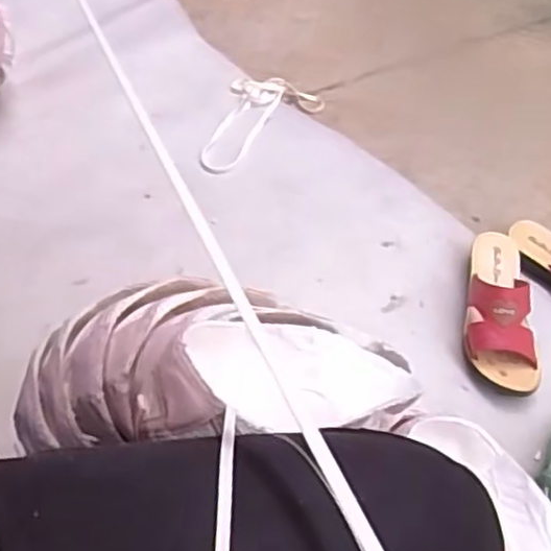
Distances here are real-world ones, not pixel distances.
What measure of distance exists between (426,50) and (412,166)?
13.52 inches

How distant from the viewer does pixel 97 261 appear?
94.7cm

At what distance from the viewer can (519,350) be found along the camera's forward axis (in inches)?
31.69

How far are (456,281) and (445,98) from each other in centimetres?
41.1

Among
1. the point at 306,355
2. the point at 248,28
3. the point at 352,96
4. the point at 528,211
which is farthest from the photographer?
the point at 248,28

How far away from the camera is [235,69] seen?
117.7 centimetres

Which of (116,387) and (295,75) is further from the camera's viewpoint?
(295,75)

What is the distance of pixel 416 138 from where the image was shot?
108.7 cm

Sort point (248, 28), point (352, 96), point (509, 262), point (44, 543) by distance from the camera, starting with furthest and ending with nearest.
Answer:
point (248, 28) > point (352, 96) > point (509, 262) > point (44, 543)

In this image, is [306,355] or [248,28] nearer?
[306,355]

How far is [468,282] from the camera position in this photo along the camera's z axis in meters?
0.895

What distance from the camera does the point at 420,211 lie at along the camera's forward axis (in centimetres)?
98.2

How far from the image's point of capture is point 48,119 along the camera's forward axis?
1102mm

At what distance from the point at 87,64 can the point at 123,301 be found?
2.085ft

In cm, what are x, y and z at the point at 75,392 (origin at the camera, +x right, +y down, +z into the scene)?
(-16.4, 9.6, 60.7)

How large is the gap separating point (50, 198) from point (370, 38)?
2.122ft

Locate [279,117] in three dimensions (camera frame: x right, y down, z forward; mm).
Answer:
(6, -256, 1118)

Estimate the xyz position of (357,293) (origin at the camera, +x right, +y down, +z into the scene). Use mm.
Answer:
(108, 24, 906)

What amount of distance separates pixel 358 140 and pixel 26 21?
25.67 inches

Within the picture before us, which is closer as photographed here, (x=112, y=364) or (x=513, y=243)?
(x=112, y=364)

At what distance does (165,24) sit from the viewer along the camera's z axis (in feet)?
4.119

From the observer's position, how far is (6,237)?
3.160 feet

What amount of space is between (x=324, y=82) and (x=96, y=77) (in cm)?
36.5
